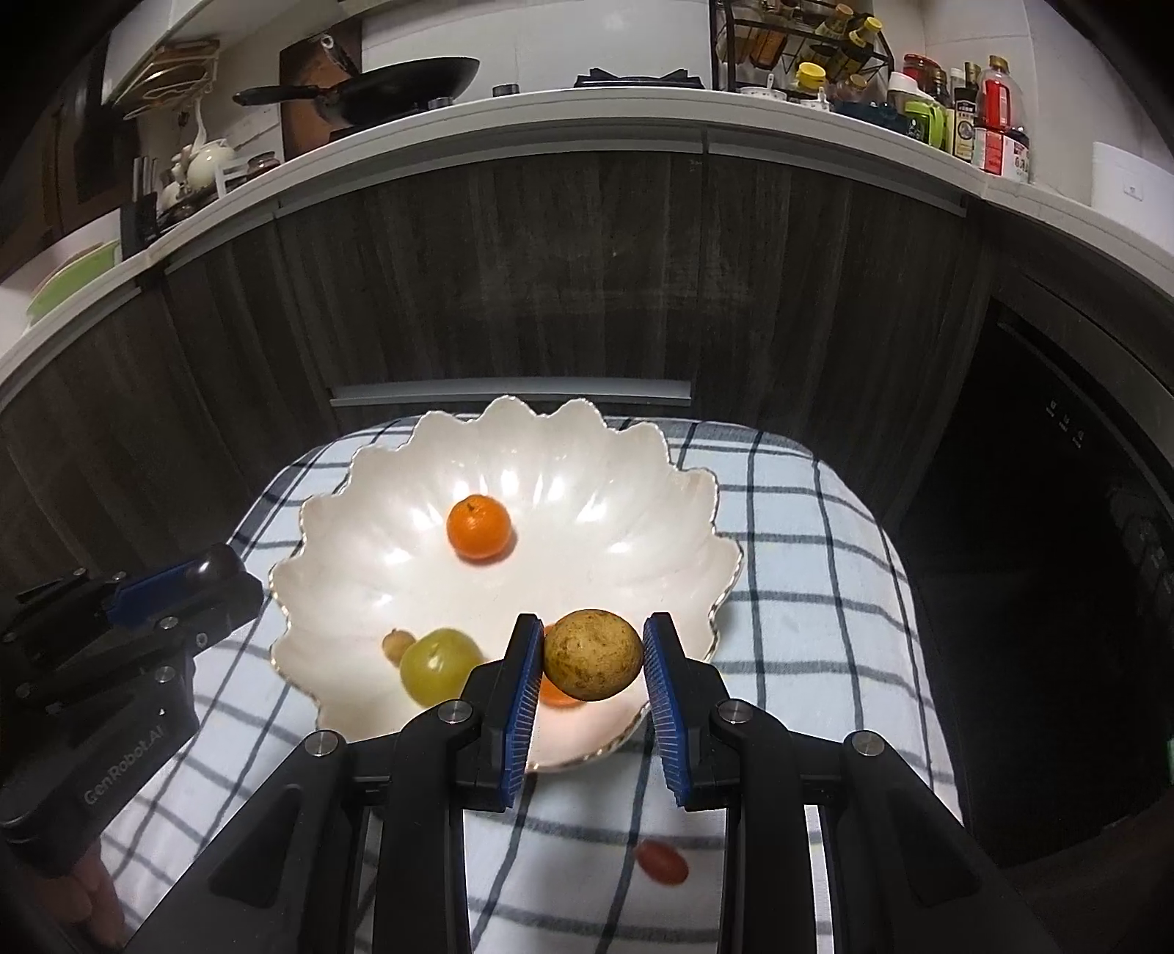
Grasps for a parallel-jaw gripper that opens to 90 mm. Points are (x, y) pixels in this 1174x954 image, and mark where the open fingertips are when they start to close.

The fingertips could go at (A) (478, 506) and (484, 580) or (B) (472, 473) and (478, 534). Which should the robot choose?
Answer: A

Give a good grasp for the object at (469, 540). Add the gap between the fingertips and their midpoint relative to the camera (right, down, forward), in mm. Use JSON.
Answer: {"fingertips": [[437, 554], [523, 517]], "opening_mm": 70, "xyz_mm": [-81, 22, 322]}

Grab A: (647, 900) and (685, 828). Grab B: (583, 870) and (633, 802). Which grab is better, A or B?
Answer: A

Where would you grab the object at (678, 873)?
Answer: [[647, 898], [673, 824]]

